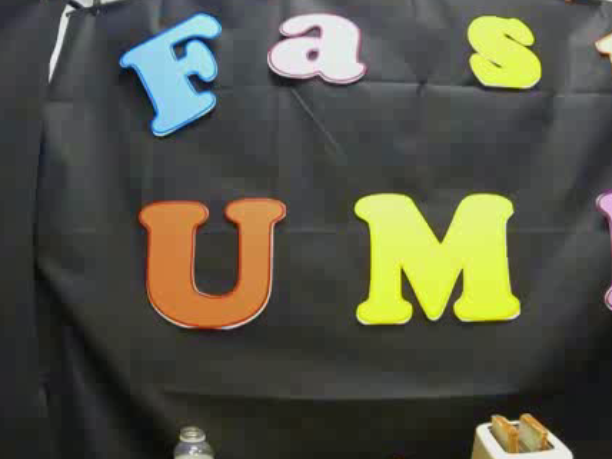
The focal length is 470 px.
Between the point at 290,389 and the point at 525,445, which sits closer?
the point at 525,445

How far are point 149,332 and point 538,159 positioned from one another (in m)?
0.950

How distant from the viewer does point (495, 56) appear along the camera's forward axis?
96.7 centimetres

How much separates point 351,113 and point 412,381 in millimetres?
653

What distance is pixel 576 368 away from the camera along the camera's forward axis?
0.820m

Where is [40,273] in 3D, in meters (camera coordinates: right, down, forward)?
(-0.590, 0.099, 0.889)

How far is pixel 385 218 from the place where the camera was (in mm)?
931

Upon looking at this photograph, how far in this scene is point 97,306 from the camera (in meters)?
0.883

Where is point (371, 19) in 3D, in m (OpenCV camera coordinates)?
(0.162, -0.593, 1.010)

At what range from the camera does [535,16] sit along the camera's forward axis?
0.975 metres

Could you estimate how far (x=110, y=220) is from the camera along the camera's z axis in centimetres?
92.7

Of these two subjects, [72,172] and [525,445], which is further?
[72,172]

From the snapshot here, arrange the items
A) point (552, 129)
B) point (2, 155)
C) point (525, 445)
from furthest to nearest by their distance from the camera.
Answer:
point (552, 129) → point (2, 155) → point (525, 445)

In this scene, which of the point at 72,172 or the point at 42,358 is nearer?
the point at 42,358

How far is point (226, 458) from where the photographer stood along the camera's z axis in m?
0.833

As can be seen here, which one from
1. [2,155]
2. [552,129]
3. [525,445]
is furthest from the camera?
[552,129]

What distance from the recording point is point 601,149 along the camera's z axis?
89.7cm

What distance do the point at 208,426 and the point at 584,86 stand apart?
4.115 feet

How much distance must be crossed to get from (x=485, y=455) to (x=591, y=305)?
474mm

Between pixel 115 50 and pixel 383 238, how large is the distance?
0.852m

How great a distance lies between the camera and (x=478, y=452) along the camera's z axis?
620 millimetres

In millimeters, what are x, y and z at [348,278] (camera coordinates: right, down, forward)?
(85, 110, 907)

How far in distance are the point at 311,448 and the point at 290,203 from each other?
578 millimetres
